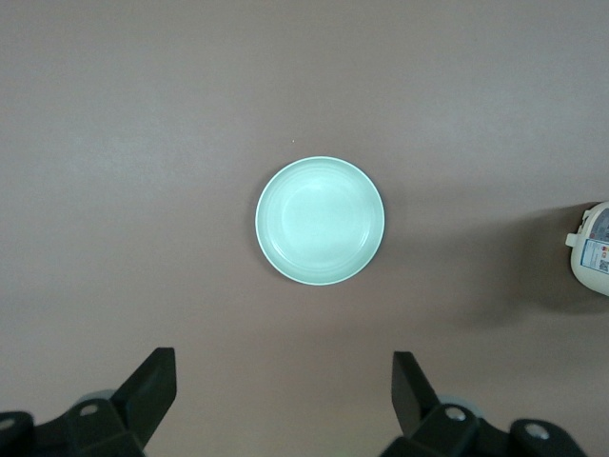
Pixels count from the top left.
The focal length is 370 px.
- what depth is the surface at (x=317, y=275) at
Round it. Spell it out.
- Twenty-two inches
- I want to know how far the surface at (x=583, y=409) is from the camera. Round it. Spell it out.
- Twenty-four inches
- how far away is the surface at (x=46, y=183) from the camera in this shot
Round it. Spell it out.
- Twenty-two inches
